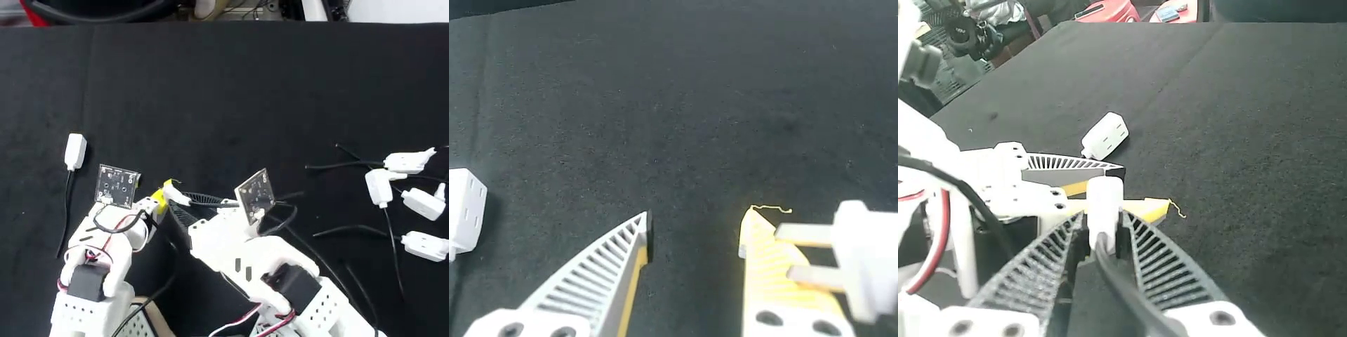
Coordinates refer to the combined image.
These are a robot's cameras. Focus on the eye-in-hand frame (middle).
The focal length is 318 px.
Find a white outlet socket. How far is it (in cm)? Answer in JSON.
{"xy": [464, 211], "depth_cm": 20.3}
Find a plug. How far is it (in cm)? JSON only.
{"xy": [864, 261], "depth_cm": 7.5}
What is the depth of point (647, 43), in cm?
33.7
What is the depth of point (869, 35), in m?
0.34
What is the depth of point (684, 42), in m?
0.34
